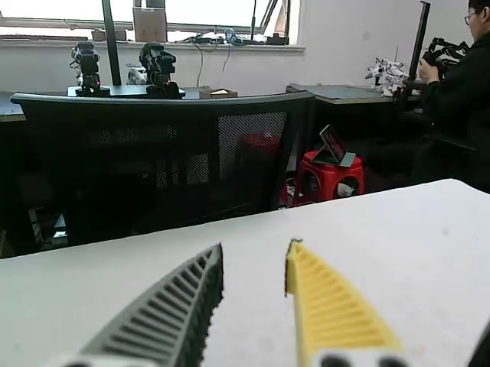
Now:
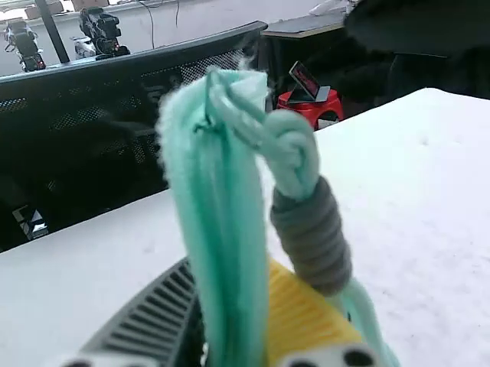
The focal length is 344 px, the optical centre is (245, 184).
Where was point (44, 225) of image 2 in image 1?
[65, 234]
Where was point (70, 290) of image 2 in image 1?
[87, 304]
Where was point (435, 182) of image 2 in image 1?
[450, 274]
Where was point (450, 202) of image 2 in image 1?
[462, 298]
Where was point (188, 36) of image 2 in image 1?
[232, 82]
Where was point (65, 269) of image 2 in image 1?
[85, 282]
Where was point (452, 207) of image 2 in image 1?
[463, 303]
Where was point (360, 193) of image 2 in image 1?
[376, 270]
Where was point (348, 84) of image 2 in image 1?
[374, 155]
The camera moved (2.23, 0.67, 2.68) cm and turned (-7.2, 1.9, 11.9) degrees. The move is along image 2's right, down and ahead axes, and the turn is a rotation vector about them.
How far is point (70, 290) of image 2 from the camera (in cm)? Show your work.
Match in image 1: (87, 304)
Lens distortion: small
Without the rotation = (87, 304) rotated by (7.2, -1.9, -11.9) degrees = (103, 289)
Shift in x = 103 - 70 = 33 px
Pixels from centre = 103 - 245 = -142 px
Depth = (focal length · move right - pixels from centre · move ahead) / shift = (344 · 2.23 - (-142) · 2.68) / 33 = (767.12 - (-380.56)) / 33 = 1147.68 / 33 = 34.8 cm
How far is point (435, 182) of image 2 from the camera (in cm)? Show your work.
Match in image 1: (450, 274)
Lens distortion: small
Without the rotation = (450, 274) rotated by (7.2, -1.9, -11.9) degrees = (441, 187)
Shift in x = 441 - 435 = 6 px, too small to triangulate
Estimated depth ≈ 43.2 cm
